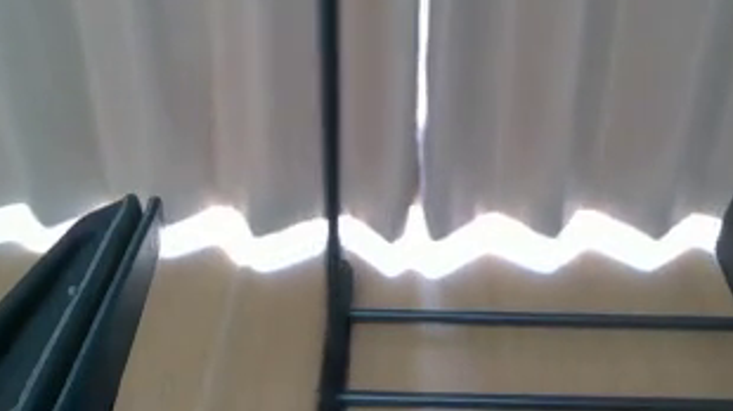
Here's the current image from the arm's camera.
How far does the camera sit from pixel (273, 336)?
approximately 1106 millimeters
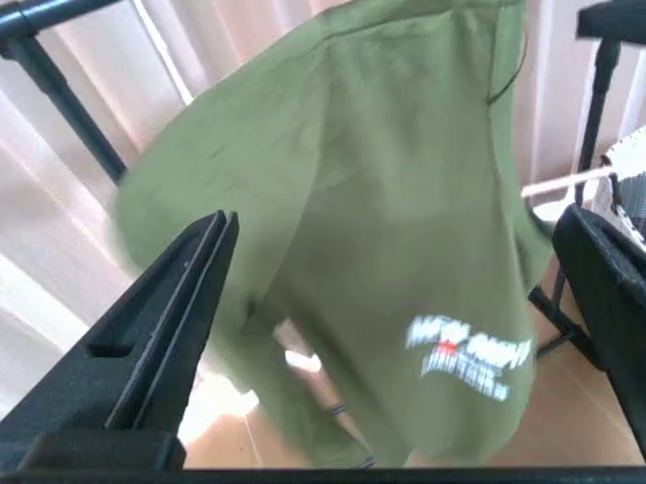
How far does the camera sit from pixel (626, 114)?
approximately 1261 millimeters
